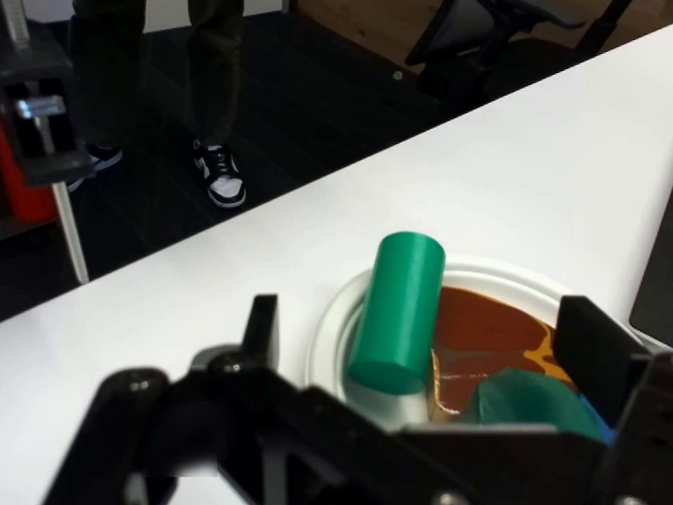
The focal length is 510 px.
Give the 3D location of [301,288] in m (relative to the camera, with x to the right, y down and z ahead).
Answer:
(-0.017, 0.017, 0.243)

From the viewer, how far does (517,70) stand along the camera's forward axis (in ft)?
3.99

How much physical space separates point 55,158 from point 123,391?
0.11 metres

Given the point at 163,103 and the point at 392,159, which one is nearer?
the point at 392,159

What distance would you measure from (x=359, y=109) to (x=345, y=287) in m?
1.90

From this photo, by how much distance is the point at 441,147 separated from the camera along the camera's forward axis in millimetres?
361

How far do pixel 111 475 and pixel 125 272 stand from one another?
0.16 meters

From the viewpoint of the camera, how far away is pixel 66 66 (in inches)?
6.20

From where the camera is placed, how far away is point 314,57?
92.36 inches

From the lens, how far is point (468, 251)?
0.28 meters

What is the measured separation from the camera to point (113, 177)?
1465 mm

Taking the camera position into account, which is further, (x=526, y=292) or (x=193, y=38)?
(x=193, y=38)

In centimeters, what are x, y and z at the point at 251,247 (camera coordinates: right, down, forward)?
(-4.3, -0.3, 25.8)

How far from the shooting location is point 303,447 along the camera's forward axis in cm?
8.5

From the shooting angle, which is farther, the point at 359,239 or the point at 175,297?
the point at 359,239

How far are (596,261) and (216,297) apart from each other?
0.687 feet

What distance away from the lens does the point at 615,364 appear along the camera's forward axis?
0.13 m

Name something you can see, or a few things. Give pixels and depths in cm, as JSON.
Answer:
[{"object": "white plate", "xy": [322, 351], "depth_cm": 20.2}, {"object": "green cylinder", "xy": [399, 313], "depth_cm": 19.7}]
